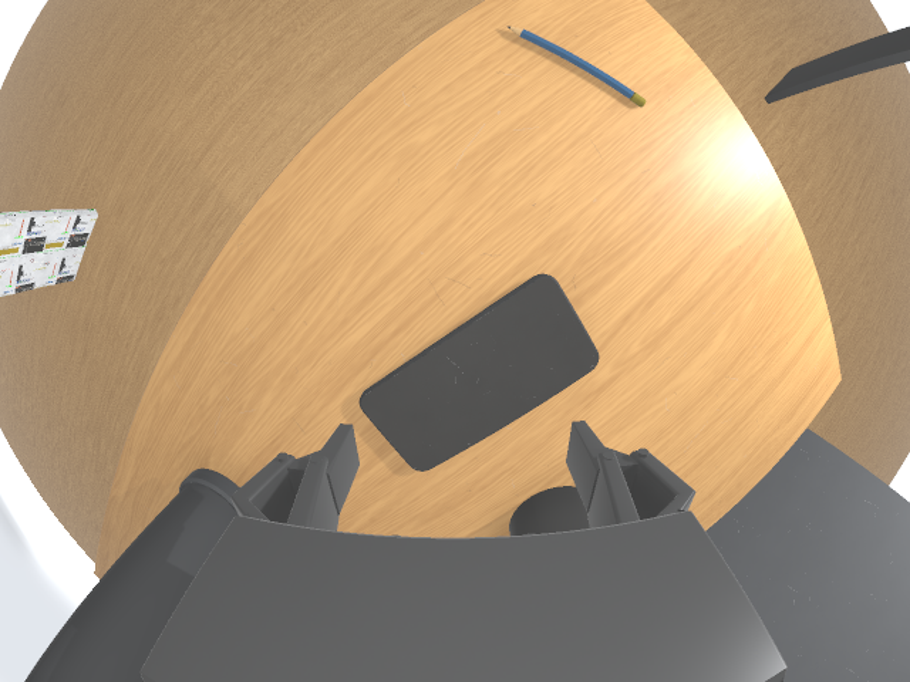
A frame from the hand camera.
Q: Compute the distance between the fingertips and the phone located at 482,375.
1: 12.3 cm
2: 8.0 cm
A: 2
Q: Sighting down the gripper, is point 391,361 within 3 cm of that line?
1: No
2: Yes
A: 1
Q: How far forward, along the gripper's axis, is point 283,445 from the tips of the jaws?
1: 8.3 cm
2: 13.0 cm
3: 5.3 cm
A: 1
